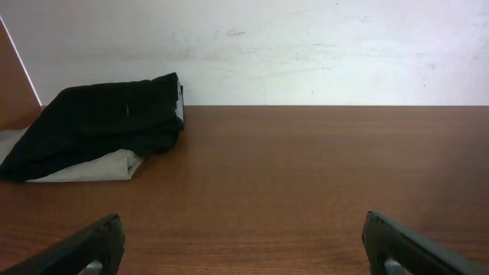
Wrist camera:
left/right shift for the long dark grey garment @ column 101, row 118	0.260 m to the left
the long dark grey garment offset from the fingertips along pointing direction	0.341 m
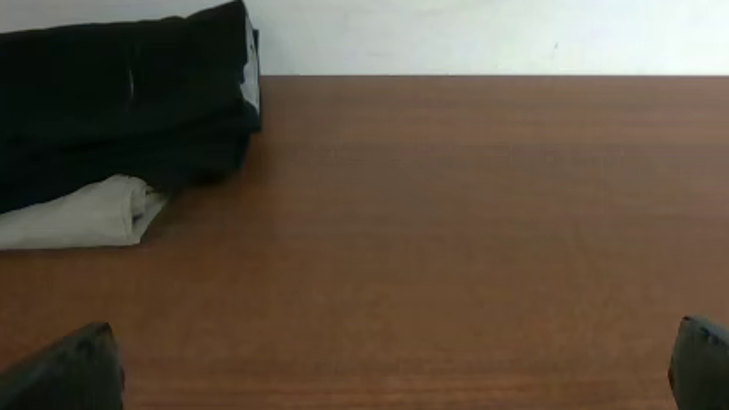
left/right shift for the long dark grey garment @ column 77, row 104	0.255 m to the left
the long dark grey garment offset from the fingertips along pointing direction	0.343 m
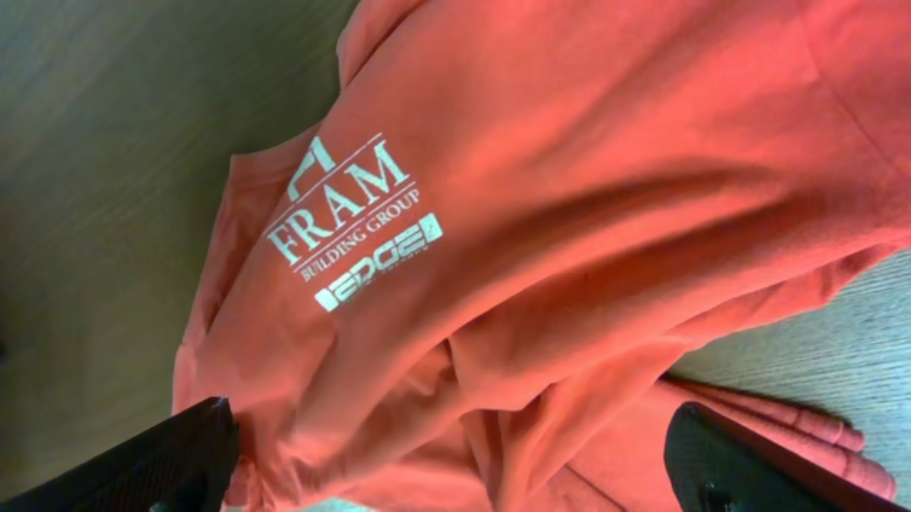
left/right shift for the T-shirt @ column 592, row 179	0.067 m to the right
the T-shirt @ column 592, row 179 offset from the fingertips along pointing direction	0.145 m
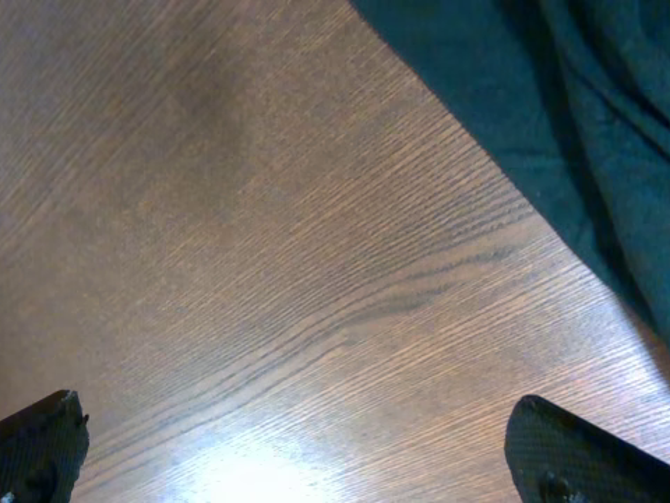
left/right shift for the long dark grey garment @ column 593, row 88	0.120 m to the right
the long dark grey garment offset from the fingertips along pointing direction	0.122 m
